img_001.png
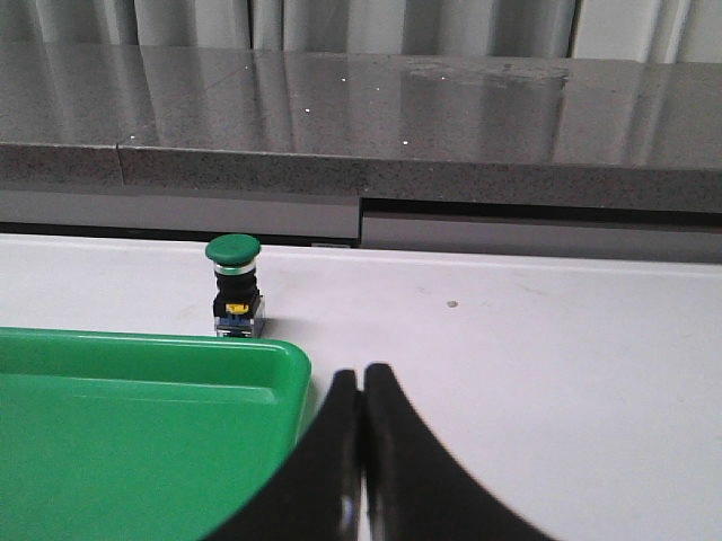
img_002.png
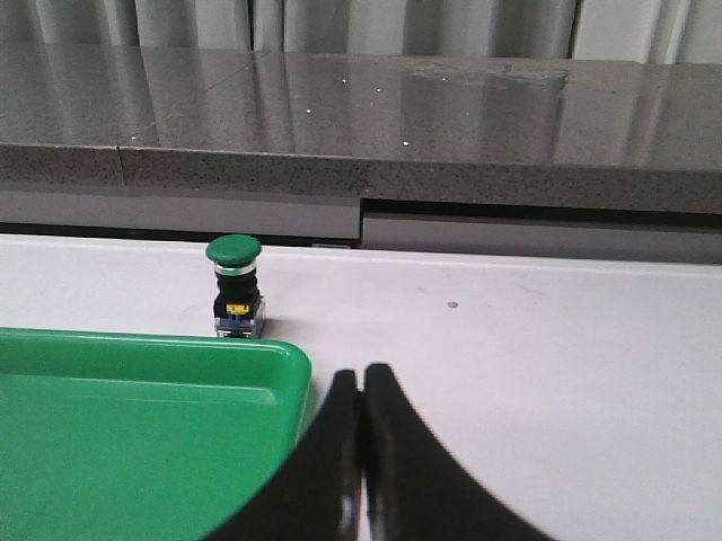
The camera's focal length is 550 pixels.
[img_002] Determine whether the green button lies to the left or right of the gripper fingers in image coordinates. left
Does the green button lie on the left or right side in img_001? left
